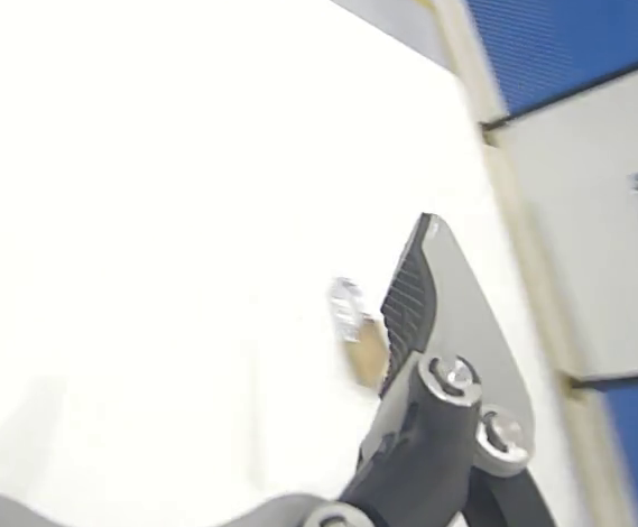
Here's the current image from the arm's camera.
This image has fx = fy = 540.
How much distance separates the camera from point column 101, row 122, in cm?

27.8 centimeters

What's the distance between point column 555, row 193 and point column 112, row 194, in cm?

328.9 centimeters

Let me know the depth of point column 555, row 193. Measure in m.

3.261 meters

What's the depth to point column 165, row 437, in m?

0.280 meters

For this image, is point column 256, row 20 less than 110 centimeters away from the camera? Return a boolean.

True

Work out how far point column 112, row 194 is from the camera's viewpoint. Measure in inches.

10.9 inches

